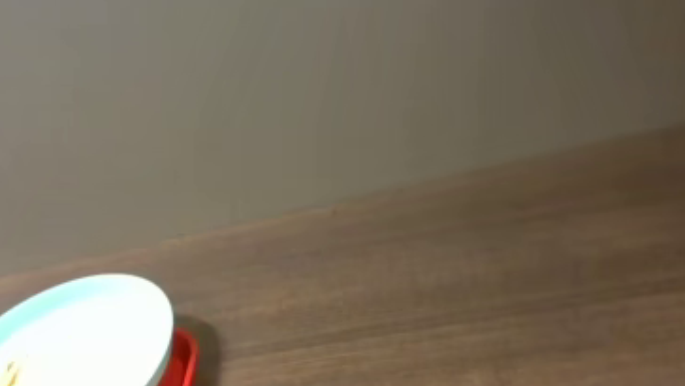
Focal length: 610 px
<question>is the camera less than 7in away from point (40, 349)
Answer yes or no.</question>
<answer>No.</answer>
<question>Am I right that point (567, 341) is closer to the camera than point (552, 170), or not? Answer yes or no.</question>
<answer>Yes.</answer>
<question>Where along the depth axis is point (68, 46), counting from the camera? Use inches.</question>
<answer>22.0in.</answer>
